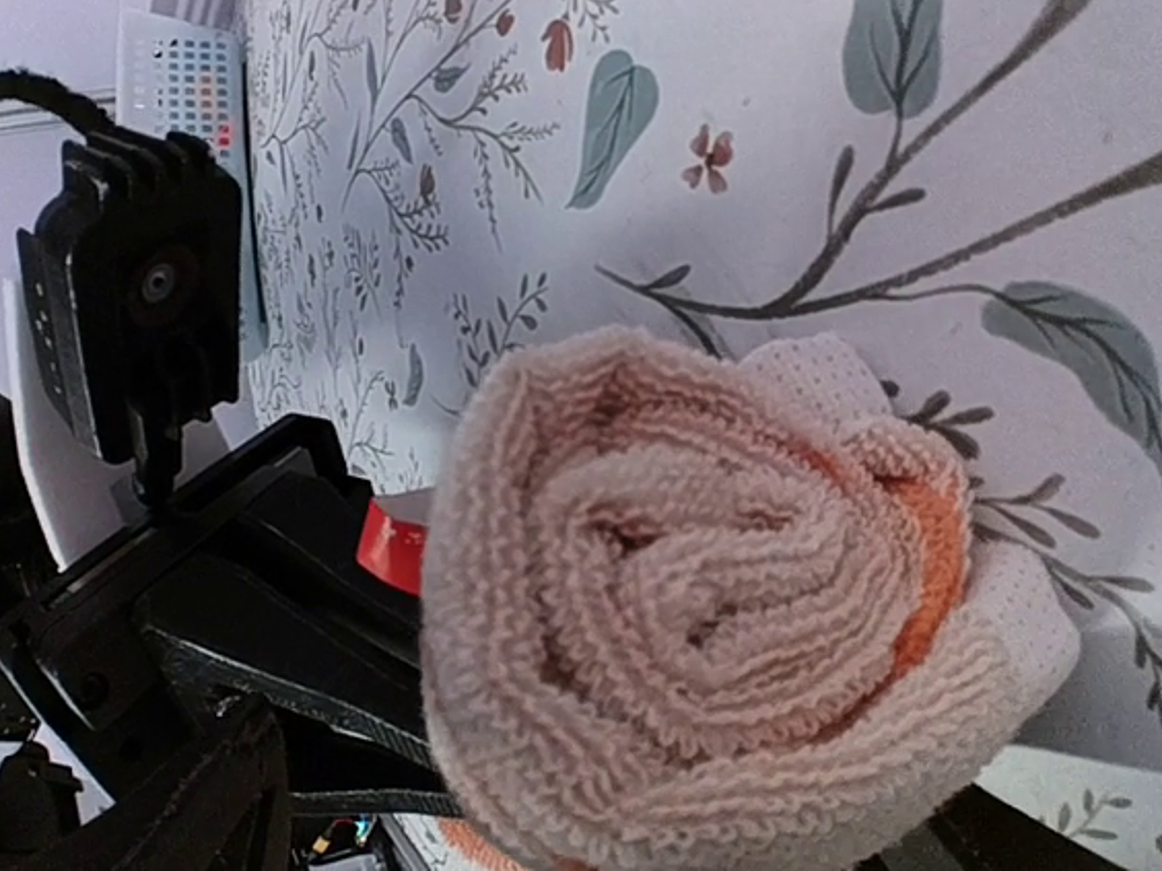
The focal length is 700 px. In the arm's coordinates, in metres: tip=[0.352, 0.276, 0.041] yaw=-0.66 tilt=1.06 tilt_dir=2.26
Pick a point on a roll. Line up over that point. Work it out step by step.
Roll: pixel (720, 647)
Spot straight below the gripper: (735, 646)
Offset right in the picture ≈ 0.029 m (as if seen from straight overhead; perspective puts the point's pixel left of the landing spot)
Offset up in the picture ≈ 0.033 m
Picture right, in the arm's axes = (cos(yaw), sin(yaw)) = (cos(-0.66), sin(-0.66)) = (0.790, -0.613)
Picture up, in the arm's axes = (-sin(yaw), cos(yaw)) = (0.613, 0.790)
Move = offset right × picture right + offset up × picture up = 0.029 × (0.790, -0.613) + 0.033 × (0.613, 0.790) = (0.043, 0.008) m
Target = tip + move = (0.352, 0.276) + (0.043, 0.008) = (0.395, 0.284) m
Distance to move = √(0.043² + 0.008²) = 0.044 m
Lined up before moving (within 0.02 m)? 0.044 ≥ 0.02, so no
